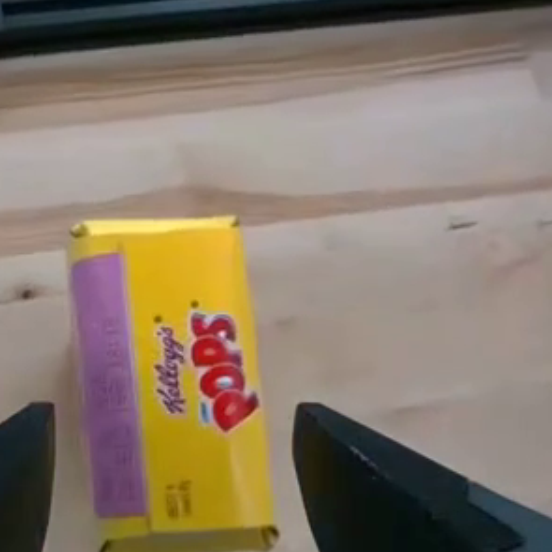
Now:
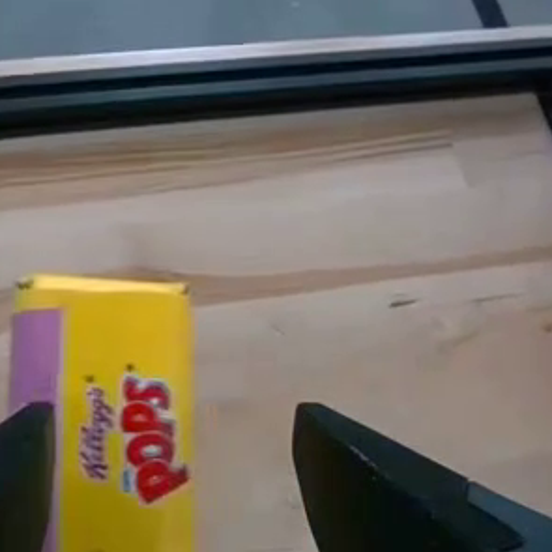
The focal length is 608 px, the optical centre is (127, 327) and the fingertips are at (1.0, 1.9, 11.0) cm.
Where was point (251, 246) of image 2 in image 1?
[310, 164]
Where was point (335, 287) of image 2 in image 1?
[394, 207]
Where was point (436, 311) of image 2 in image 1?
[496, 234]
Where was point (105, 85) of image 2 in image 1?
out of view
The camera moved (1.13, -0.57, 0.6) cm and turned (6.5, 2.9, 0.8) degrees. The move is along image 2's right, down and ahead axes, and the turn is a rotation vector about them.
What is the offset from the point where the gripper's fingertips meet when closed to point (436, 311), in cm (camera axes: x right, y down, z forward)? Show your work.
Same point in image 1: (496, 234)
Lens distortion: small, but the shift is too small to rely on once the turn is undone
Estimated depth: about 28.3 cm
Right of the camera = (x - centre x) * depth / focal length = (436 - 127) * 28.3 / 608 = 14.4 cm
Down from the camera = (y - centre y) * depth / focal length = (311 - 327) * 28.3 / 608 = -0.7 cm
Offset = (right, down, depth) - fingertips = (14.4, -0.7, 28.3) - (1.0, 1.9, 11.0) = (13.4, -2.6, 17.3) cm
Would the fingertips close on that exact spot? no
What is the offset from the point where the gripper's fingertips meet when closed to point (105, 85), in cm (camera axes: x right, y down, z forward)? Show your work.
Same point in image 1: out of view, so can't triangulate
Estimated depth: about 28.9 cm
Right of the camera = (x - centre x) * depth / focal length = (105 - 127) * 28.9 / 608 = -1.0 cm
Down from the camera = (y - centre y) * depth / focal length = (85 - 327) * 28.9 / 608 = -11.5 cm
Offset = (right, down, depth) - fingertips = (-1.0, -11.5, 28.9) - (1.0, 1.9, 11.0) = (-2.0, -13.4, 17.9) cm
Would the fingertips close on that exact spot? no
